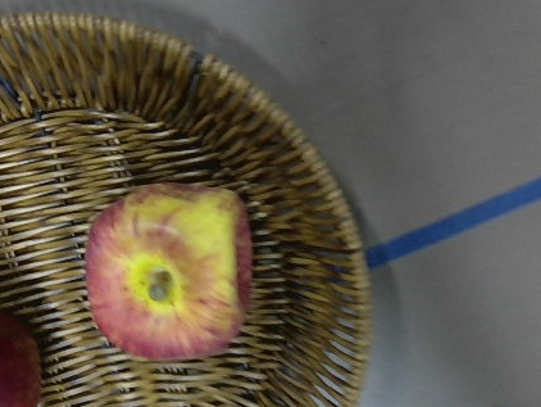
For this image, determine the depth of pixel (203,154).
=> It's about 26.3 centimetres away.
For this image, determine the depth of pixel (157,259).
=> It's about 21.1 centimetres away.
For this image, determine the depth of pixel (112,190).
=> It's about 26.6 centimetres away.
For this image, determine the depth of pixel (419,390).
=> It's about 29.8 centimetres away.
For this image, determine the depth of pixel (391,198).
=> It's about 27.8 centimetres away.
For this image, determine the depth of pixel (382,71).
=> It's about 26.6 centimetres away.
